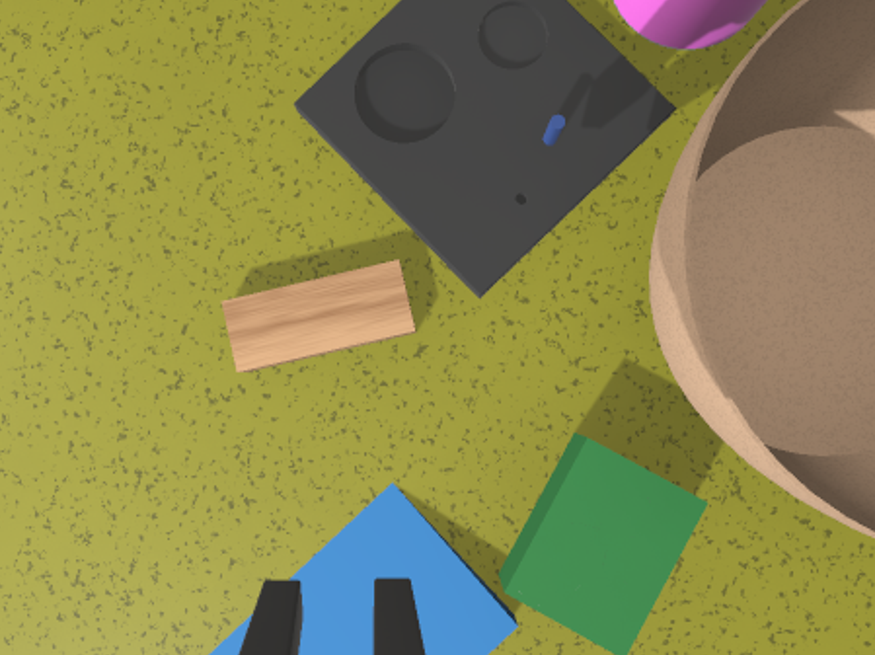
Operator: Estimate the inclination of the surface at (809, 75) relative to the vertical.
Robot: 14°
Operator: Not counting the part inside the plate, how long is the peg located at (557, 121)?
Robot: 0.7 inches
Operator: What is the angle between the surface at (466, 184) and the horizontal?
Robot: 0°
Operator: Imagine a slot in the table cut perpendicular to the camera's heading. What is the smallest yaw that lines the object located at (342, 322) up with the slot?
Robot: 13°
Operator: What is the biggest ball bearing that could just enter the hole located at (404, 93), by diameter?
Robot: 1.3 inches
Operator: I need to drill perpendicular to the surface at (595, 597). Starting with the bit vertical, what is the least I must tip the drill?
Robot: 0°
